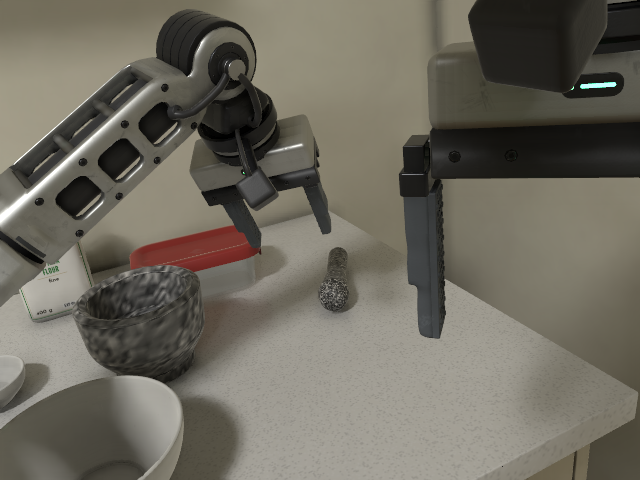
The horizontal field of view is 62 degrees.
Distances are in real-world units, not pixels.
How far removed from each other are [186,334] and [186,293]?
41 millimetres

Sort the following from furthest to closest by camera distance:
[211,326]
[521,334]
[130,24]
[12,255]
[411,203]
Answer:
[130,24] → [211,326] → [521,334] → [12,255] → [411,203]

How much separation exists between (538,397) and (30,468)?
1.414 ft

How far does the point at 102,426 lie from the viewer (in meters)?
0.46

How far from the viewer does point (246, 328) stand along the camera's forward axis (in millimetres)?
642

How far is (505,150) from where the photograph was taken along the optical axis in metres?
0.20

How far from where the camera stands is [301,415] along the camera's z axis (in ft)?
1.61

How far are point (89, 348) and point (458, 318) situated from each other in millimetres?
396

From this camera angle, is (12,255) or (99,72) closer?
(12,255)

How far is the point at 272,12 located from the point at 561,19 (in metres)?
0.81

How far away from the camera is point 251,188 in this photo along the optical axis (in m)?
0.41

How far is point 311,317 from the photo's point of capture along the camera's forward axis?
0.65 metres

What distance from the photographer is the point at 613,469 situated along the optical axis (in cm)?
87.3

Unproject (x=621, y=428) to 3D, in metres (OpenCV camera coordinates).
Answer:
(0.472, 0.295, 0.835)

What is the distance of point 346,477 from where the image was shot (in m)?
0.42

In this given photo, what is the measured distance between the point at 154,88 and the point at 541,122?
276 millimetres

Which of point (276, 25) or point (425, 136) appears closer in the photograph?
point (425, 136)

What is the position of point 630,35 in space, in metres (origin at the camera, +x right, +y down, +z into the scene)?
(0.097, -0.064, 0.166)

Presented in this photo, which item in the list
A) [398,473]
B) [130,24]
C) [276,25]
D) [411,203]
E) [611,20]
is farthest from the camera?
[276,25]

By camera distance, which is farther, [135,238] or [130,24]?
[135,238]

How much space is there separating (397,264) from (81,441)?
1.490 feet

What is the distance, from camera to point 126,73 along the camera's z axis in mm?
404

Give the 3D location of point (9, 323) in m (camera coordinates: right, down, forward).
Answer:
(-0.421, 0.113, 0.724)
